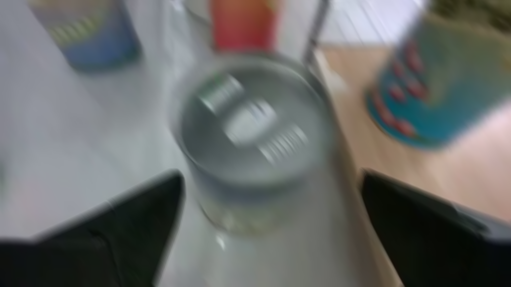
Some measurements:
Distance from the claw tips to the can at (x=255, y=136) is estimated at 0.9 in.
